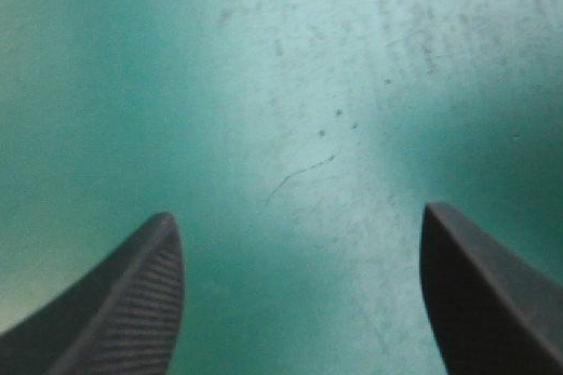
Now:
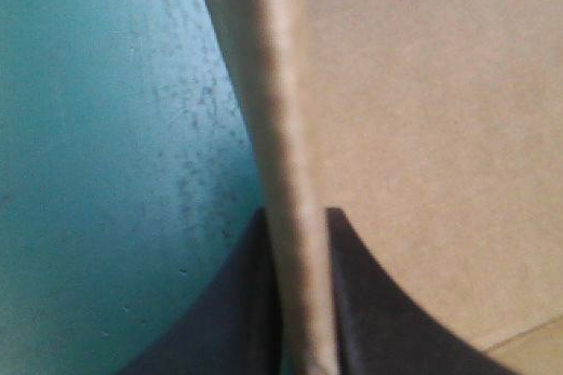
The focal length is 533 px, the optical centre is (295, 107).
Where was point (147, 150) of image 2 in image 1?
out of view
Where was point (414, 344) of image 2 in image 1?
on the gripper
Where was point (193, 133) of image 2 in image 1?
out of view
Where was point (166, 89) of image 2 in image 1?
out of view
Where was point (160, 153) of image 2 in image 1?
out of view
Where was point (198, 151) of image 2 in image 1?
out of view
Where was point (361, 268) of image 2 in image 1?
on the gripper
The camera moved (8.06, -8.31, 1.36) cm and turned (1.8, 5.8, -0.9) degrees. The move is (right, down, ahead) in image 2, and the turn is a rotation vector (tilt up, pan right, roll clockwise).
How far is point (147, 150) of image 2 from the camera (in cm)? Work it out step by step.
Same point in image 1: out of view, so can't triangulate
Depth by eye ≈ 28.0 cm
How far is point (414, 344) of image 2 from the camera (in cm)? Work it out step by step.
Same point in image 1: it moves with the camera, so can't triangulate
Depth by eye ≈ 6.8 cm
